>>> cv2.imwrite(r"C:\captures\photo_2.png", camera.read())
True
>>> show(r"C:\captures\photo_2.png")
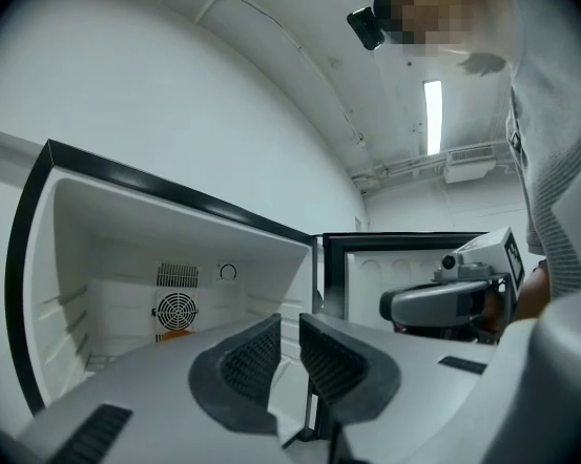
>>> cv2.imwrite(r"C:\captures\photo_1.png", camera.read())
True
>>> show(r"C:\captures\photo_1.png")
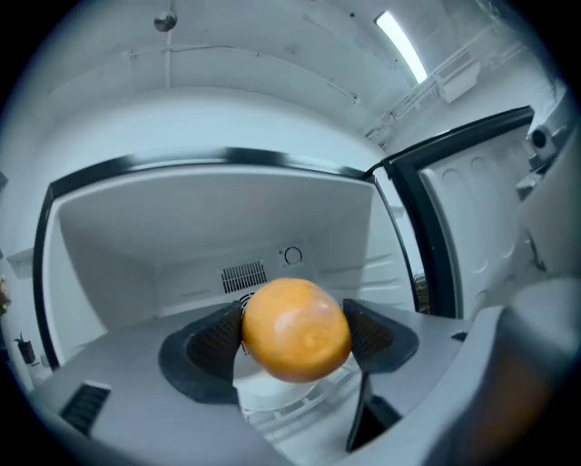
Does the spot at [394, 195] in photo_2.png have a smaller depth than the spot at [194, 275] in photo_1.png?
No
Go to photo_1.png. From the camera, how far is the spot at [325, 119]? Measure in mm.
1603 millimeters
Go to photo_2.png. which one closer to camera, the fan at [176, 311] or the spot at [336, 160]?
The fan at [176, 311]
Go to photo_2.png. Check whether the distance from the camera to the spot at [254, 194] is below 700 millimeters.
No
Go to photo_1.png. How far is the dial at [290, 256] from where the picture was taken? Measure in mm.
326 millimeters
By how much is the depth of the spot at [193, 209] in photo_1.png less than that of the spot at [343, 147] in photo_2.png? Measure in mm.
2109 millimeters
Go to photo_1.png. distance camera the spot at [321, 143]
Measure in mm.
1281 millimeters
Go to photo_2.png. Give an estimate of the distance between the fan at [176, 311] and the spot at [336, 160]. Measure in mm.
2621 millimeters
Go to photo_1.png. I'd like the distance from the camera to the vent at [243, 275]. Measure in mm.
265 millimeters
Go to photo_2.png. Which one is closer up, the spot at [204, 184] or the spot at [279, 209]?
The spot at [204, 184]
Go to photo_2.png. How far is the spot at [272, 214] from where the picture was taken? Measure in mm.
1086 millimeters
